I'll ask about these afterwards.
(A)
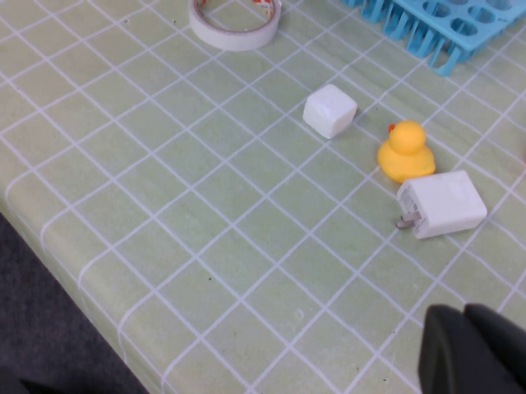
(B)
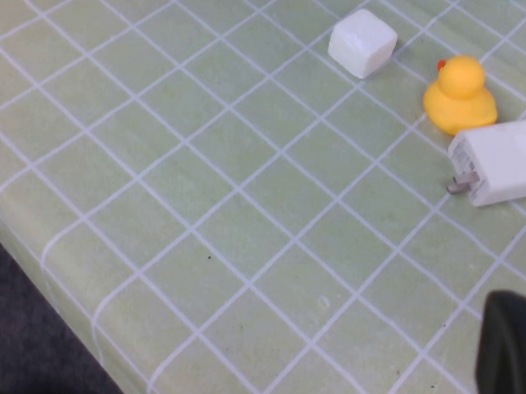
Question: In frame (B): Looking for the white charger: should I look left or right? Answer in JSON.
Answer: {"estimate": "right"}

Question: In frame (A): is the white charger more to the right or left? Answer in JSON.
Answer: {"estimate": "right"}

